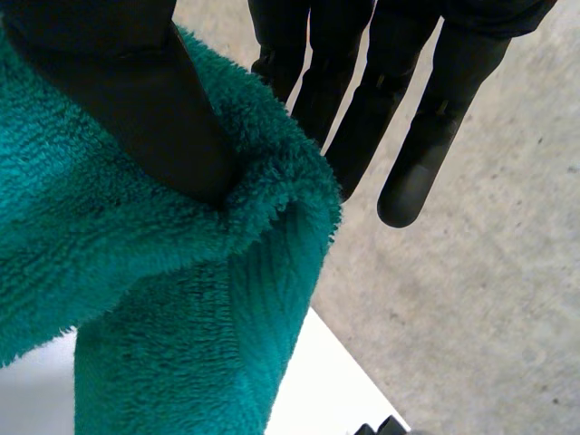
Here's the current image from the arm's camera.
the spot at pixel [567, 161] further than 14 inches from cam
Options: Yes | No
Yes
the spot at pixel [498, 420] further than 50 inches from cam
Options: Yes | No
No
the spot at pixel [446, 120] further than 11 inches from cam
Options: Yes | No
No
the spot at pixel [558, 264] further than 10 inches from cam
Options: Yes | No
Yes
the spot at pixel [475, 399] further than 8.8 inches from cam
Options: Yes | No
Yes
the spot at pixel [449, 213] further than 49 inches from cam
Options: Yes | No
No
